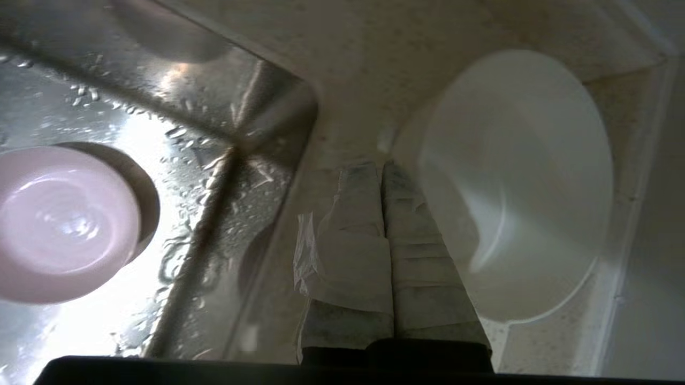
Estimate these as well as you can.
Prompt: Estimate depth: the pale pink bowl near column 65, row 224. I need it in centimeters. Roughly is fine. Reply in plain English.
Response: It's about 30 cm away.

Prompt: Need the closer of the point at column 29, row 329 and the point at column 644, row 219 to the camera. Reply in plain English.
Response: Going with the point at column 644, row 219.

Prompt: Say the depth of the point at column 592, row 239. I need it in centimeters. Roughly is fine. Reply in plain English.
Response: That's 20 cm.

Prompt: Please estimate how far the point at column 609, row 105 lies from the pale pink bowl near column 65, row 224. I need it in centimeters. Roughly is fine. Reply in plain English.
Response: Roughly 44 cm in a straight line.

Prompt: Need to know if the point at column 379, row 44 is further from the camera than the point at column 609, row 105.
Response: No.

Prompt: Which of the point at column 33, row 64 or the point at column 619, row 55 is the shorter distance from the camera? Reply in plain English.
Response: The point at column 619, row 55 is nearer.

